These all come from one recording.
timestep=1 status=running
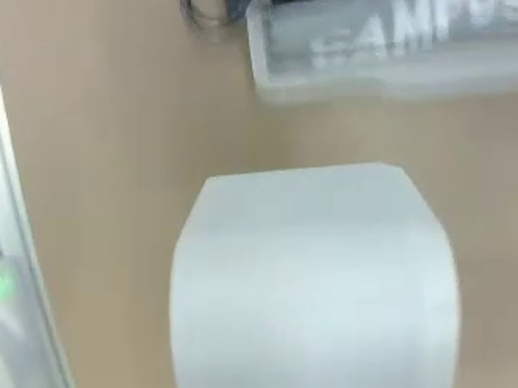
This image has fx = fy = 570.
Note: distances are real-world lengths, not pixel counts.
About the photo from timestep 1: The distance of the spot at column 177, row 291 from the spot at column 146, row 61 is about 0.278 meters.
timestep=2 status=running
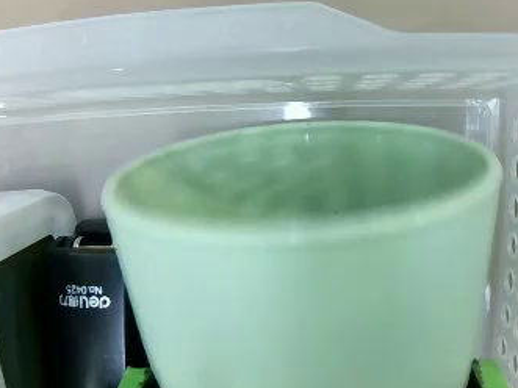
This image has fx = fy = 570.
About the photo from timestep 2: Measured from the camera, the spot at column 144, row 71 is 0.111 meters away.
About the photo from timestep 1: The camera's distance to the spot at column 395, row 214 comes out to 0.095 meters.
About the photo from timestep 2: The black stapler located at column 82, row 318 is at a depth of 0.155 meters.
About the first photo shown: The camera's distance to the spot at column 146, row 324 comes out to 0.386 meters.
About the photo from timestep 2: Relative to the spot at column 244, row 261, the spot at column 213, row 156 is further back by 0.053 meters.
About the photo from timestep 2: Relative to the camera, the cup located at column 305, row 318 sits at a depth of 0.089 meters.
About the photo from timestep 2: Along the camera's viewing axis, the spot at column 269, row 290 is 0.088 meters out.
